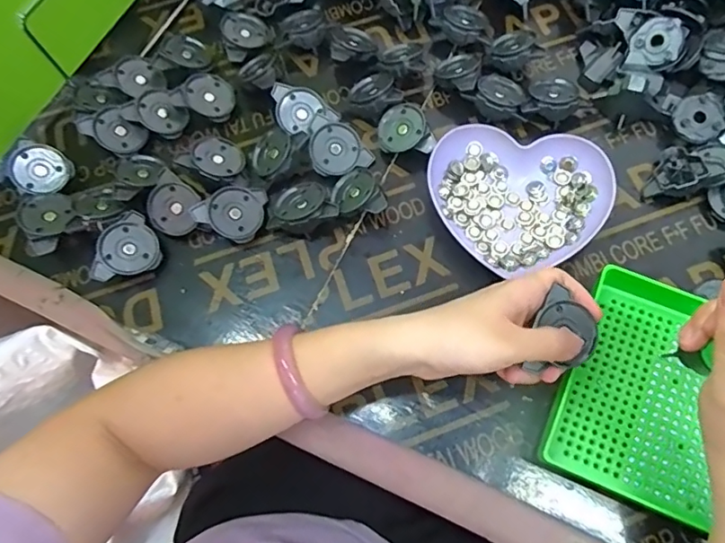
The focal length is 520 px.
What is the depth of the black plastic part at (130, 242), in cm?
43.1
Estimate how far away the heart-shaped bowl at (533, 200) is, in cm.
43.8
